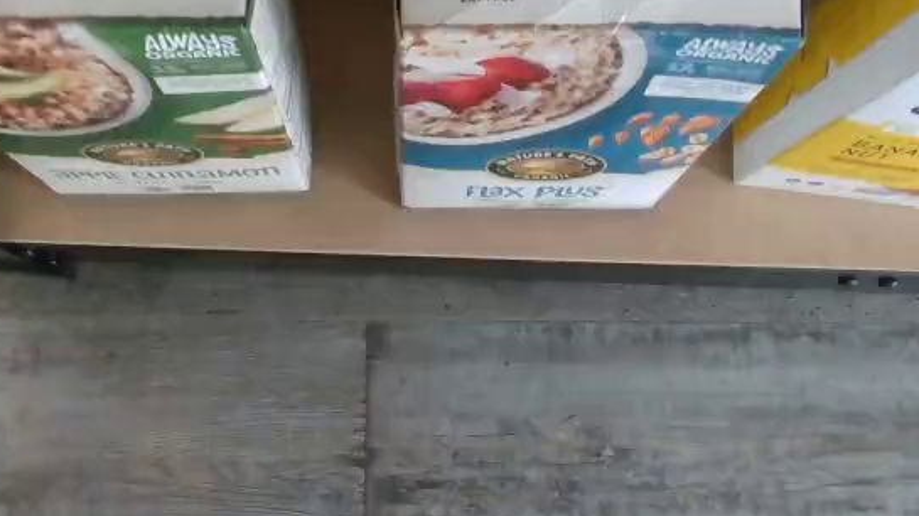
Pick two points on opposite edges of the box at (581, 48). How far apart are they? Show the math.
Real size ~ 12.1 cm
Edge pixels: (400, 48), (796, 48)
Size in the image = 796 - 400 = 396 px
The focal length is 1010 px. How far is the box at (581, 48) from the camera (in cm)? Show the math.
Distance = focal length * real size / size in the image = 1010 * 12.1 / 396 = 30.9 cm
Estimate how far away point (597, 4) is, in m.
0.308
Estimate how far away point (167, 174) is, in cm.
46.4
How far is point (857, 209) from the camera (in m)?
0.507
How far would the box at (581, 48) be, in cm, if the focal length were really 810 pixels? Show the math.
Distance = focal length * real size / size in the image = 810 * 12.1 / 396 = 24.8 cm
